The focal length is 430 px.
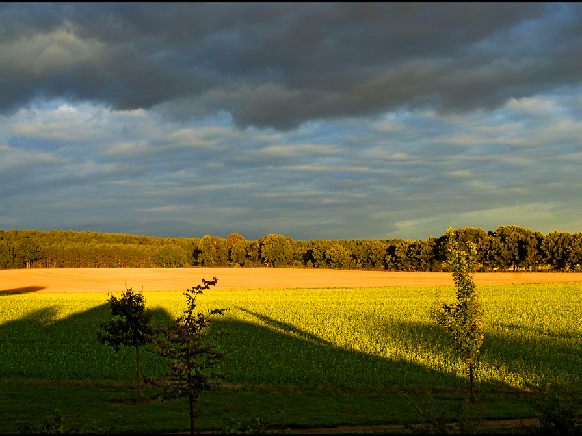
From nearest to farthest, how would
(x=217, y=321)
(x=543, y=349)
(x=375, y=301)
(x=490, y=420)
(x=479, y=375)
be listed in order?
(x=490, y=420) → (x=479, y=375) → (x=543, y=349) → (x=217, y=321) → (x=375, y=301)

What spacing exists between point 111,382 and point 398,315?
34247mm

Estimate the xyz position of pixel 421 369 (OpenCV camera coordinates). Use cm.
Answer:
(832, 972, 2762)

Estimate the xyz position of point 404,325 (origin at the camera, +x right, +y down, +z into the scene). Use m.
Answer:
(11.48, 10.94, 43.53)

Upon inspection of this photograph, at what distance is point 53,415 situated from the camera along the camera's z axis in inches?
583

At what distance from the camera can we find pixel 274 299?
212 feet

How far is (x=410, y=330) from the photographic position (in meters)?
41.2

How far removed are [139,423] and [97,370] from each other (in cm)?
1204

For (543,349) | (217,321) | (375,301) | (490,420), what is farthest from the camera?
(375,301)

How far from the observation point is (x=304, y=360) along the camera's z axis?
98.4 feet

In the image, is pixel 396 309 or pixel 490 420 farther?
pixel 396 309

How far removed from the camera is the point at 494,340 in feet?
120

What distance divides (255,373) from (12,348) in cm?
2094

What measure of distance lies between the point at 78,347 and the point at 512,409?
31.1 m

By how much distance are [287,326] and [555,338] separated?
23907 mm

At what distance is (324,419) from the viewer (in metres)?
18.5

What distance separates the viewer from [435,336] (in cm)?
3837

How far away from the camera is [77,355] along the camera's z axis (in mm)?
31396

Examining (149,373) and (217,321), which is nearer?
(149,373)

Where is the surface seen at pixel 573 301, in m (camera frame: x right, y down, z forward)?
(39.27, 11.72, 60.67)

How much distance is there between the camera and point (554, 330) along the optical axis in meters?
41.4

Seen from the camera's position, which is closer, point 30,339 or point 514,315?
point 30,339

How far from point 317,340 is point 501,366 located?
559 inches
